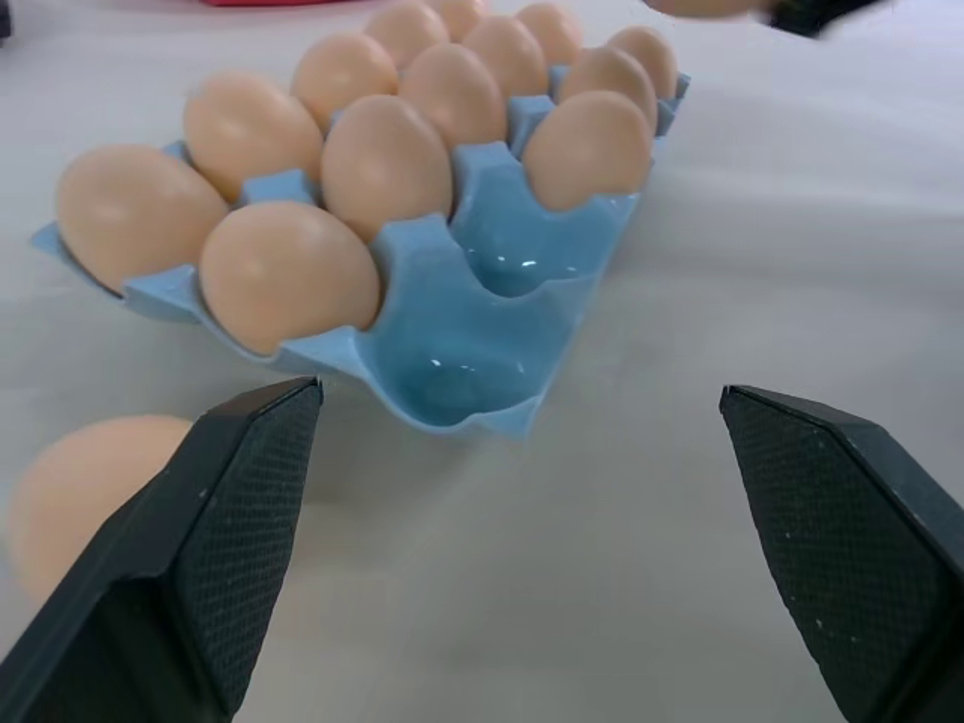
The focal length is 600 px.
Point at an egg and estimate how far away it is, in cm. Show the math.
Location: (249, 128)
Edges: (188, 146), (311, 117)
Apparent span = sqrt((311 - 188)**2 + (146 - 117)**2) = 126 px
Real span ~ 3.7 cm
Depth = focal length * real span / apparent span = 600 * 3.7 / 126 = 17.6 cm
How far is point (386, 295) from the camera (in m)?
0.148
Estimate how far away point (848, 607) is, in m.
0.069
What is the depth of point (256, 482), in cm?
7.4
